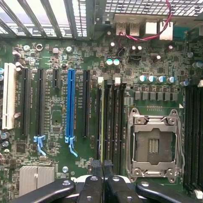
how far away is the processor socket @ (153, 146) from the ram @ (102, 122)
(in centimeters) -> Roughly 7.8 cm.
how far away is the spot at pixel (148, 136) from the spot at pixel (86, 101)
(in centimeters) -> Roughly 9.8 cm.
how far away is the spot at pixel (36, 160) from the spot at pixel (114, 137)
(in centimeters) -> Roughly 11.1 cm.
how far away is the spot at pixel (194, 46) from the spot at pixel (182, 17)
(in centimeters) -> Roughly 5.5 cm.
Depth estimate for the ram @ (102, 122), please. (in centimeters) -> It's roughly 22.5 cm from the lens.
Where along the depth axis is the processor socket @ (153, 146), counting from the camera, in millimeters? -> Roughly 232 mm from the viewpoint.
